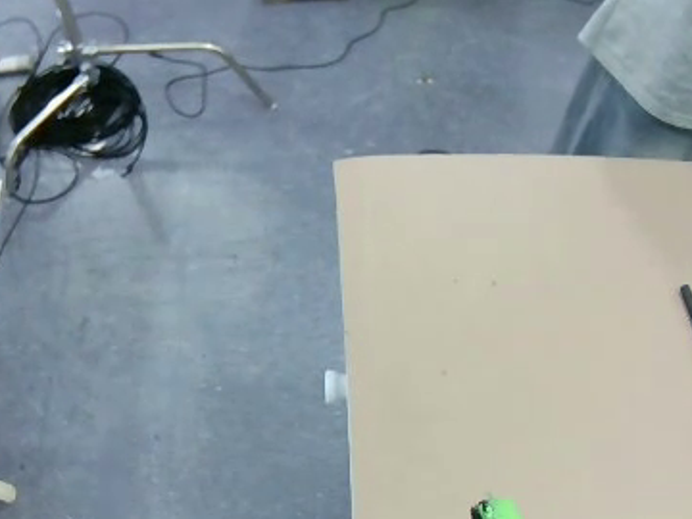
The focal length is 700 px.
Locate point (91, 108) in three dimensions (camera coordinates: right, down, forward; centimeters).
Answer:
(-71.7, -44.8, 188.1)

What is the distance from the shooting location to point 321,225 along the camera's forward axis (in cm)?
169.9

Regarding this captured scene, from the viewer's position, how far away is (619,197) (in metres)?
0.645

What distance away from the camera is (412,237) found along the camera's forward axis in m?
0.607

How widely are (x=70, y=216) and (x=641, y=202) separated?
1462 millimetres

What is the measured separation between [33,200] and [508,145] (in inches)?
50.77

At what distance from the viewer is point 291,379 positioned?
147.2 cm

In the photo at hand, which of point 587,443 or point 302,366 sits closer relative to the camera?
point 587,443

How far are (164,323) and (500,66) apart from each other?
125.5 cm

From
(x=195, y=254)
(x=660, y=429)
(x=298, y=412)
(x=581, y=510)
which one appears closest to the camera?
(x=581, y=510)

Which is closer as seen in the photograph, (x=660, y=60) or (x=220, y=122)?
(x=660, y=60)

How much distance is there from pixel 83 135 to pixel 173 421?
889 mm

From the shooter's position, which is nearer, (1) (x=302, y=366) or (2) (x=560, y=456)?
(2) (x=560, y=456)

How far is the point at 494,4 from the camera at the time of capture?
7.240ft

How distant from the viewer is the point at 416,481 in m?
0.491

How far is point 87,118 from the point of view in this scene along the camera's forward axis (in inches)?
73.22

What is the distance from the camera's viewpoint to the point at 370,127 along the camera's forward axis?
187.9 cm

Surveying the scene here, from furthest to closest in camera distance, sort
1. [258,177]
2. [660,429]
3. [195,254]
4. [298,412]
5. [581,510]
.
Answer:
[258,177], [195,254], [298,412], [660,429], [581,510]

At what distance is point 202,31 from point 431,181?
168.3 cm

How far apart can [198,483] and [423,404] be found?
952 millimetres

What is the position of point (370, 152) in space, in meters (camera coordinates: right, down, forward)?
(0.067, -0.282, 1.831)

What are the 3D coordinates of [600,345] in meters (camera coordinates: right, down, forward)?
(0.215, 0.067, 0.558)

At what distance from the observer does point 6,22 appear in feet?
7.219
